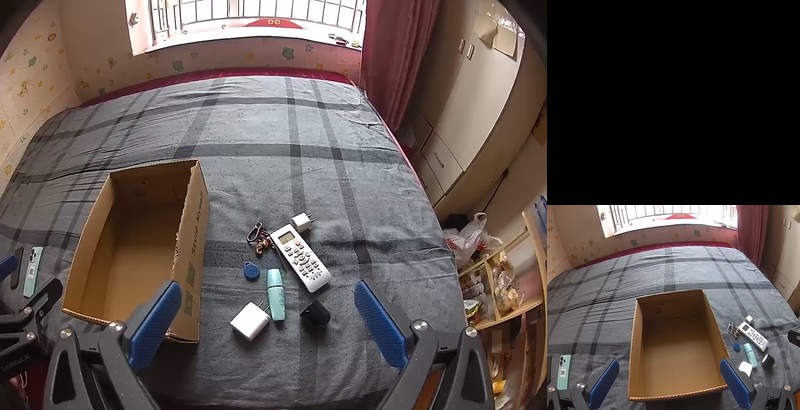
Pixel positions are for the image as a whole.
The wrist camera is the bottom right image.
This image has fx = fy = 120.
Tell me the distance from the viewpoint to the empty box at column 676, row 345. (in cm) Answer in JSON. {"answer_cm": 37.2}
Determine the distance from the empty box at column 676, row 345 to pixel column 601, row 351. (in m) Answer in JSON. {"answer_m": 0.276}
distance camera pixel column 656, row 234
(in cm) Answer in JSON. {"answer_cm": 116.3}
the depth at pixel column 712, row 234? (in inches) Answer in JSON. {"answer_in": 46.4}
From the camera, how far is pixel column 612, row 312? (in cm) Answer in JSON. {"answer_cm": 50.6}
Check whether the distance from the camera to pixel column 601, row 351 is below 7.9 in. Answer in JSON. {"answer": false}
